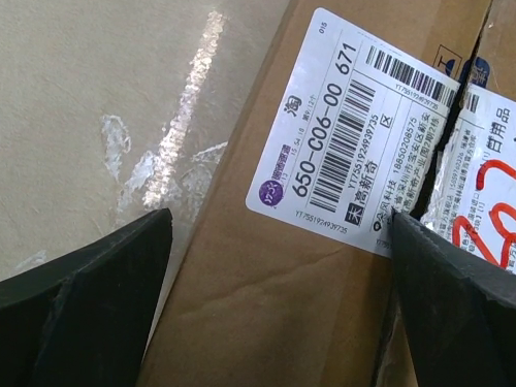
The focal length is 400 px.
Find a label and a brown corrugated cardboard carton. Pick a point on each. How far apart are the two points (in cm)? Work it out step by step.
Label: at (357, 128), depth ~ 14.1 cm
Brown corrugated cardboard carton: at (275, 314), depth ~ 12.6 cm
Offset across the image ~ 6.6 cm
Depth offset = 14.1 - 12.6 = 1.5 cm
Distance = sqrt(offset across the image**2 + depth offset**2) = sqrt(6.6**2 + 1.5**2) = 6.8 cm
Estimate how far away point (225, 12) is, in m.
0.229
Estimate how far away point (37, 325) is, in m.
0.072
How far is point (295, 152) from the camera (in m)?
0.134
